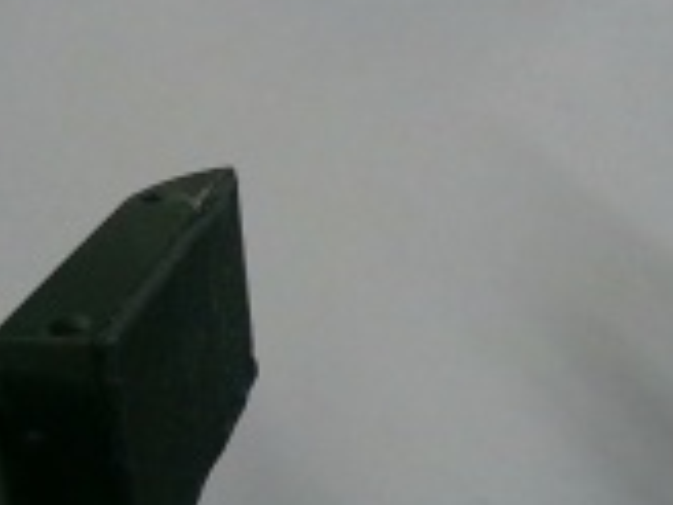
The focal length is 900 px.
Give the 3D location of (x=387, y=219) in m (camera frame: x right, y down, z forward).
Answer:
(0.011, -0.007, 0.186)

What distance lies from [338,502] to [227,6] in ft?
0.44

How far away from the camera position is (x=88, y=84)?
239 mm

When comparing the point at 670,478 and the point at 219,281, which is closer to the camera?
the point at 219,281

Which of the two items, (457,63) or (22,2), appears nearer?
(457,63)

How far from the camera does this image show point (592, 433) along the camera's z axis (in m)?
0.15

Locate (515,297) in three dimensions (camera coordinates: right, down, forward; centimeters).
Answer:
(3.4, 0.9, 16.7)

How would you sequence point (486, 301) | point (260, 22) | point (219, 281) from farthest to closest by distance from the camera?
point (260, 22) > point (486, 301) > point (219, 281)

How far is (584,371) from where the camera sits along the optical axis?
155 millimetres

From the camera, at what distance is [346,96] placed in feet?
0.67

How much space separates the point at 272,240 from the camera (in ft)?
0.64

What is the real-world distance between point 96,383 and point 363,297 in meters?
0.11

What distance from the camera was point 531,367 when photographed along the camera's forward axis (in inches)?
6.27

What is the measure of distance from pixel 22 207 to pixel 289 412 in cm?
9.3

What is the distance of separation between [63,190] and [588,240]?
12.7cm

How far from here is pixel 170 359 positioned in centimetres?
8.2

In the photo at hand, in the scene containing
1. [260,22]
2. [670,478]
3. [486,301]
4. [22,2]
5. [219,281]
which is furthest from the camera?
[22,2]

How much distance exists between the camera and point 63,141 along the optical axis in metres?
0.23

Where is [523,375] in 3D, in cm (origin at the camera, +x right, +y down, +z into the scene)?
(3.4, 2.2, 15.9)

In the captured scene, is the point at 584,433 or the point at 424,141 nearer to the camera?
the point at 584,433

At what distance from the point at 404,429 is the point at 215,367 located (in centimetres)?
7.7

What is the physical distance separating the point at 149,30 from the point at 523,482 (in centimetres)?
15.4

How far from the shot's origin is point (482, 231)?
176 mm
